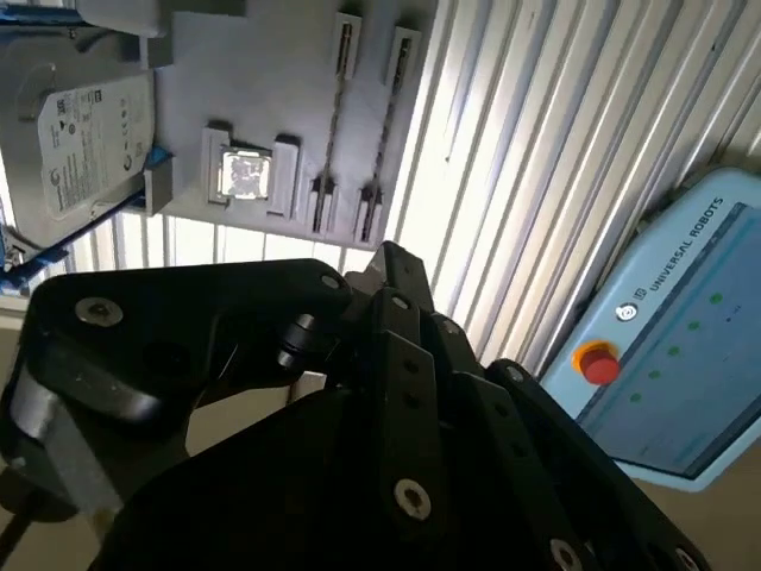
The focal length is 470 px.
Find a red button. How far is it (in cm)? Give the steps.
Location: (601, 368)
Edges: (592, 351), (608, 383)
Size in pixels = √((608 − 592)² + (383 − 351)²) = 36 px
Physical size ≈ 3.0 cm
Distance from the camera = focal length × physical size / size in pixels = 470 × 3.0 / 36 = 39.2 cm
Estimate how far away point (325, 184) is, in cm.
33.1
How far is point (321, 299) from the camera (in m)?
0.11
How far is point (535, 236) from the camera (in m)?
0.38
